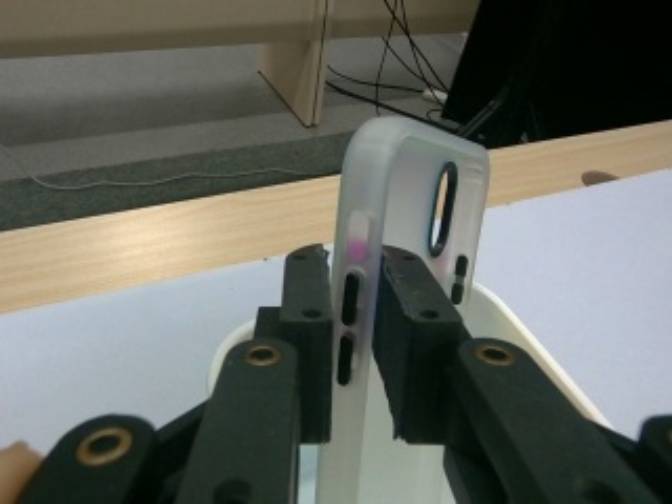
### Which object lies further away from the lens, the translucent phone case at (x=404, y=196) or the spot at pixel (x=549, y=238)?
the spot at pixel (x=549, y=238)

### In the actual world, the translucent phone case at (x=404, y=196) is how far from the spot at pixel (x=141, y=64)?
2.26 m

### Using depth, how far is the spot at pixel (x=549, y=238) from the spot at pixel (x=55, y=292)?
0.35 m

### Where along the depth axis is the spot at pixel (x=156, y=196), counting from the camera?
1.38 m

